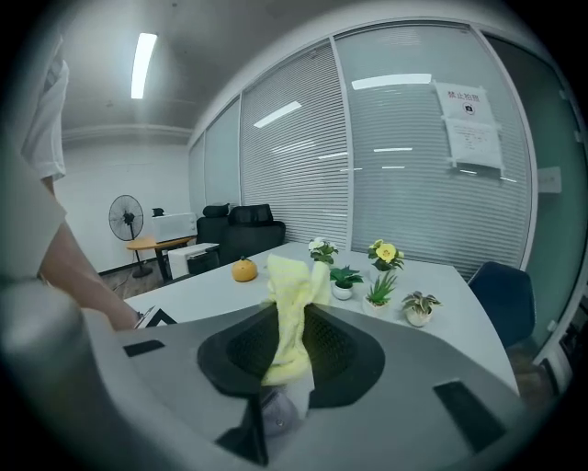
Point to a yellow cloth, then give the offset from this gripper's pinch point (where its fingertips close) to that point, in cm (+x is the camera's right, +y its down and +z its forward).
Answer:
(290, 303), offset (0.7, 0.0, -0.8)

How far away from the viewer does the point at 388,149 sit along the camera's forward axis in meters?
0.58

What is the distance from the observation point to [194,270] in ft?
3.03

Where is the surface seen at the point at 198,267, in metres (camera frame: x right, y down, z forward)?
(-0.720, 0.263, 0.952)

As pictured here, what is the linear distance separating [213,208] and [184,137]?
2553 millimetres

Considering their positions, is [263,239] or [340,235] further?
[263,239]

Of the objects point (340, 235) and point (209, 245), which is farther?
point (209, 245)

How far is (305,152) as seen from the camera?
875 millimetres

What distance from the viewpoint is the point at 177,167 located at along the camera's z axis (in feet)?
7.93

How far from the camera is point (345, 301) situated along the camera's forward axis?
0.37 meters

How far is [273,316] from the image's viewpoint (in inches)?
3.60

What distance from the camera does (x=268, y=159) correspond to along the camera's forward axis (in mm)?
1089

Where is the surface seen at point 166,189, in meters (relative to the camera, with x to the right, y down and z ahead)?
(-2.688, -0.943, 2.325)

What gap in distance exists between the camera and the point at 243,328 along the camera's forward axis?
6.2cm

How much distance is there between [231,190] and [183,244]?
81.7 centimetres

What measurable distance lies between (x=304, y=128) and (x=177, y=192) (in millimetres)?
3117

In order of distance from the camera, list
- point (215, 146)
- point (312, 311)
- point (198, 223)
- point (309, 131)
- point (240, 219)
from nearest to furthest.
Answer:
point (312, 311), point (309, 131), point (240, 219), point (198, 223), point (215, 146)

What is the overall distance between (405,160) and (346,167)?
1.069 feet
